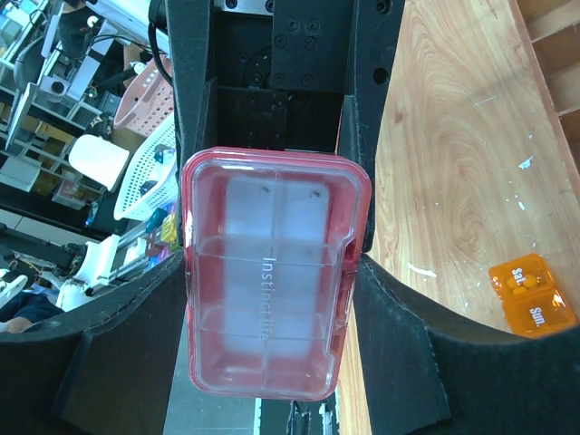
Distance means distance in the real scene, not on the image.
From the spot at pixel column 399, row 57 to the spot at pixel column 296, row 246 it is 47 centimeters.
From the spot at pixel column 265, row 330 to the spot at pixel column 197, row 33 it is 13 centimeters.
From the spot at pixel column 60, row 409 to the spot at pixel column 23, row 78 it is 70 centimeters.
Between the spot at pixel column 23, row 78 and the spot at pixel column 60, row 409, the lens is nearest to the spot at pixel column 60, row 409.
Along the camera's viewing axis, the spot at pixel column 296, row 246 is 13 centimeters out.
